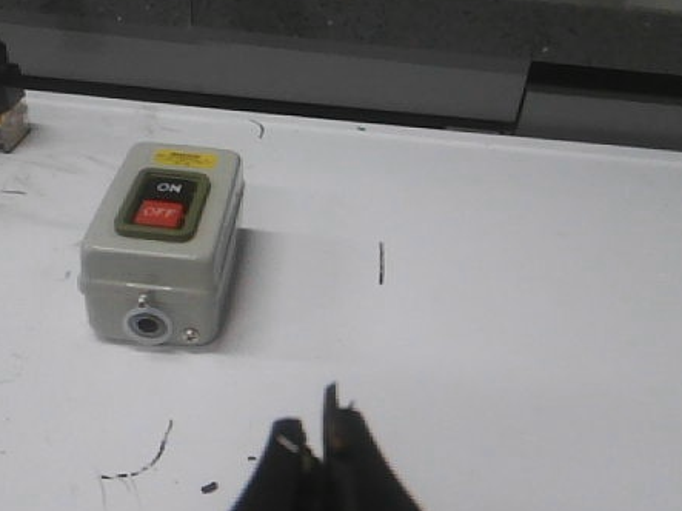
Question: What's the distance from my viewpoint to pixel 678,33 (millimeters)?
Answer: 479

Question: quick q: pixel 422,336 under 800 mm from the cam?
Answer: yes

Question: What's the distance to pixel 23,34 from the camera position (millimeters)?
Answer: 501

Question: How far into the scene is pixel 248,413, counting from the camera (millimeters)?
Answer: 305

